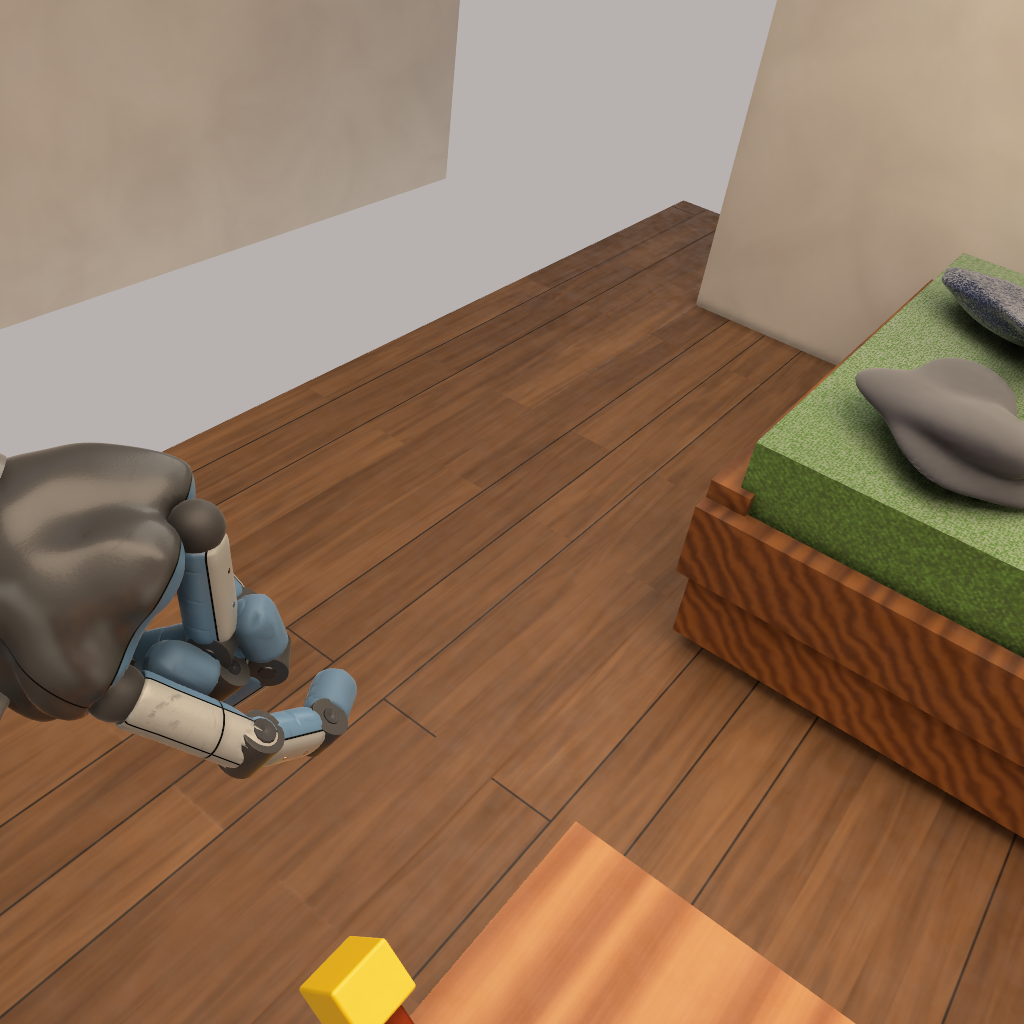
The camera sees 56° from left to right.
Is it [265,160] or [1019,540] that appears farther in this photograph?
[265,160]

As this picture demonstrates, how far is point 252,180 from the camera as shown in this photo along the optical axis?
306.8cm

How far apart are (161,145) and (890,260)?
2.112m

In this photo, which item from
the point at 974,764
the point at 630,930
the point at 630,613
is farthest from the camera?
the point at 630,613

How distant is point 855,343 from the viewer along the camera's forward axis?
116.56 inches

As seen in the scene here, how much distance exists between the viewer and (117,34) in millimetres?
2493

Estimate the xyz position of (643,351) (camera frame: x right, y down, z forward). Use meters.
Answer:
(0.402, -0.490, 2.951)

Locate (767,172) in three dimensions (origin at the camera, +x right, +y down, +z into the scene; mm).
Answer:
(764, -1015, 2887)

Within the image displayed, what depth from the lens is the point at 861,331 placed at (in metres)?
2.932

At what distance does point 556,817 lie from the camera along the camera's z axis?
1655mm

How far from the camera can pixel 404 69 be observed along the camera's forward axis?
3376mm

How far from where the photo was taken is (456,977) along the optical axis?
2.135 ft

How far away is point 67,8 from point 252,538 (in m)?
1.415

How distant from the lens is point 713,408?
2745 millimetres

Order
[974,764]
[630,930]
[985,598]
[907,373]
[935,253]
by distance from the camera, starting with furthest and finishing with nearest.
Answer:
[935,253], [907,373], [974,764], [985,598], [630,930]

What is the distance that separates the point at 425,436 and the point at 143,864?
49.97 inches

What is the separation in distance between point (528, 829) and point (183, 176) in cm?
219.7

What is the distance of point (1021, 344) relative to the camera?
6.642ft

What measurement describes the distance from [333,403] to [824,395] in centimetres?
127.3

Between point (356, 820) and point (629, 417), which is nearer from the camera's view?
point (356, 820)

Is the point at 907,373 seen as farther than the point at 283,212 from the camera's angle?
No

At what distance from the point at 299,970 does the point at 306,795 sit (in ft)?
0.968

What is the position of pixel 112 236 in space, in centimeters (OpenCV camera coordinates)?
(-114.0, -78.6, 275.7)
